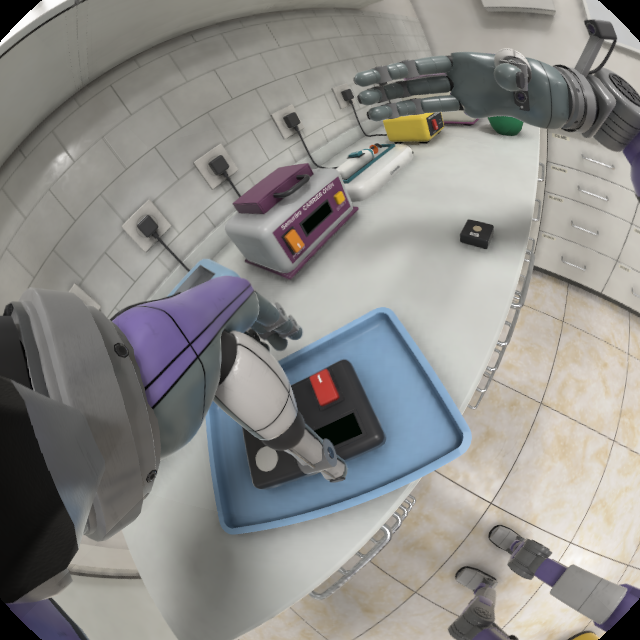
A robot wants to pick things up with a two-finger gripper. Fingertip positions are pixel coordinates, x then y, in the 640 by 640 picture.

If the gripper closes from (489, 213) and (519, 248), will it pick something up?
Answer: No

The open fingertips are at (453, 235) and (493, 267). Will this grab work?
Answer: No

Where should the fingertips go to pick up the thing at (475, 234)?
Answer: [[455, 231], [498, 242]]

